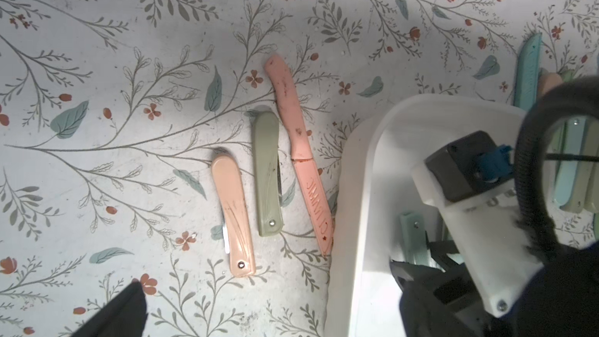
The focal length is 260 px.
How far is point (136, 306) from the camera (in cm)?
9.0
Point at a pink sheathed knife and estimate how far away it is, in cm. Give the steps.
Location: (278, 70)
Endpoints: (273, 55), (330, 248)
Apparent size = √((330 - 273)² + (248 - 55)²) = 201 px
Actual size ≈ 16.9 cm
Depth = focal length × actual size / apparent size = 260 × 16.9 / 201 = 21.9 cm
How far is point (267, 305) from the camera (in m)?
0.235
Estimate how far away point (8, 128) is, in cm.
19.4
